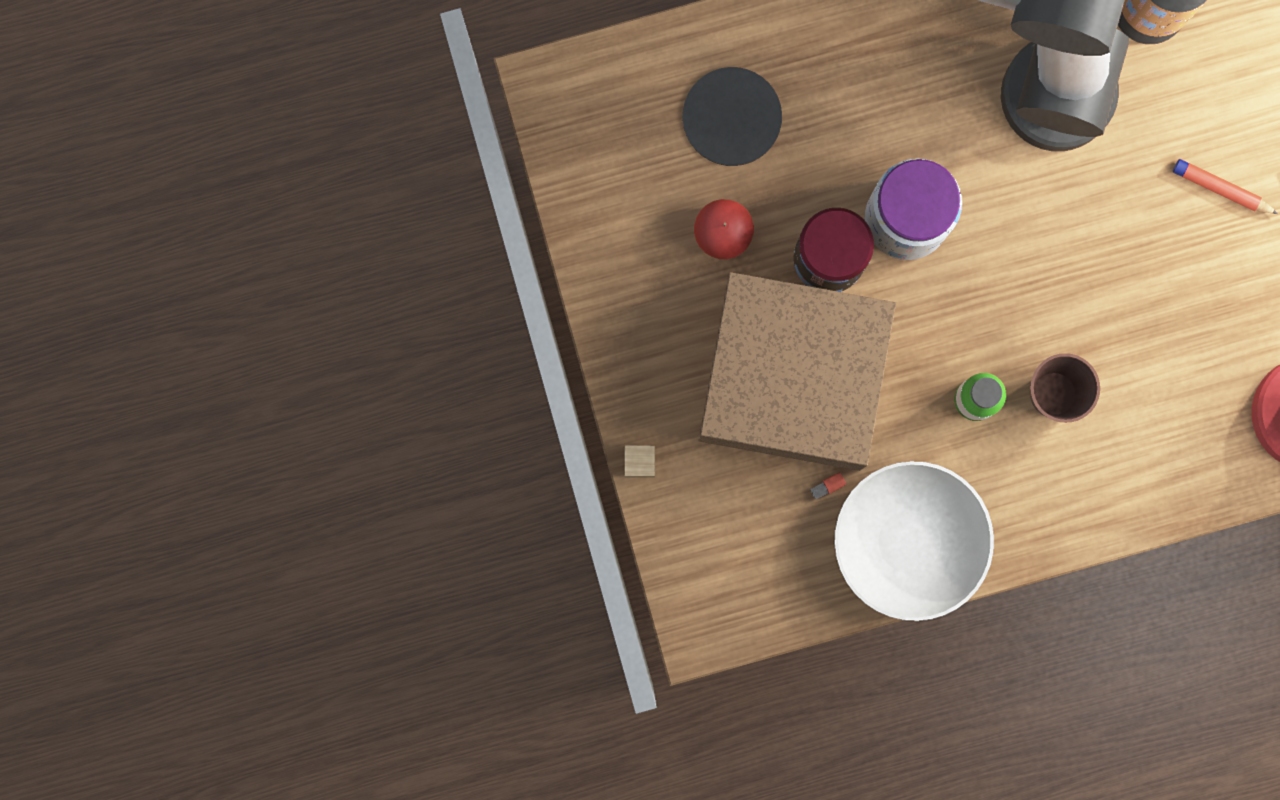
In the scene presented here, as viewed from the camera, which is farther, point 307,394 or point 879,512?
point 307,394

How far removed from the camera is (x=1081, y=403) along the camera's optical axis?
273.3 cm

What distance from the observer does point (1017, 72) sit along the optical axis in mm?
2759

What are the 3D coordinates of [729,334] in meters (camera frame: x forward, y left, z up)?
(2.675, -0.089, 0.065)

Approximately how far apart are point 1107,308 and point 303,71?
45.55 inches

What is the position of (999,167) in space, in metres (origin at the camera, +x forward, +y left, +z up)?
(2.787, -0.371, 0.240)

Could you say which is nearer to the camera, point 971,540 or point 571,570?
point 971,540

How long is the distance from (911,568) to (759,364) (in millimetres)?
272

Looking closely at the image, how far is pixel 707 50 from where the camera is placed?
2797mm

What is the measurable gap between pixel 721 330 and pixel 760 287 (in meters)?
0.058

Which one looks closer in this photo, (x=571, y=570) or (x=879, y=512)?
(x=879, y=512)

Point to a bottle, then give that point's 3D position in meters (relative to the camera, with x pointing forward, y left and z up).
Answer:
[980,397], at (2.678, -0.337, 0.002)

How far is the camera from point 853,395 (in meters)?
2.670

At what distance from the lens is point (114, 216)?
3405 mm

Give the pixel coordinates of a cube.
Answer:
(639, 461)

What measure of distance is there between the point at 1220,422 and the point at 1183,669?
675 mm

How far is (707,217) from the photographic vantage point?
8.961 ft

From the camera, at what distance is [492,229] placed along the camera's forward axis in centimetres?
340.3

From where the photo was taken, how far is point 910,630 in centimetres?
336.4
